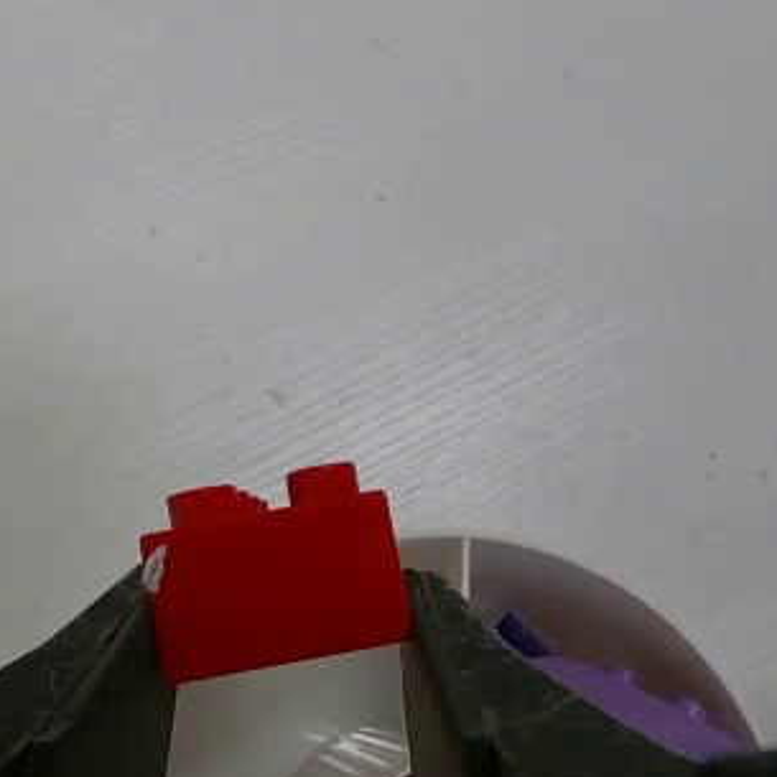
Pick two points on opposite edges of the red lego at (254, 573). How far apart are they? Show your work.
Actual size ≈ 3.1 cm
Edge pixels: (151, 593), (397, 547)
Apparent size = √((397 - 151)² + (593 - 547)²) = 250 px
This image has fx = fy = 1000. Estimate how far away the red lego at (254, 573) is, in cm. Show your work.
Depth = focal length × actual size / apparent size = 1000 × 3.1 / 250 = 12.4 cm
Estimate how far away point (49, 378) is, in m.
0.303
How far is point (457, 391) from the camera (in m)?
0.322
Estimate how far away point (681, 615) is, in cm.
31.6
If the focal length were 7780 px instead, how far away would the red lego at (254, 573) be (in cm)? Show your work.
Depth = focal length × actual size / apparent size = 7780 × 3.1 / 250 = 96.5 cm
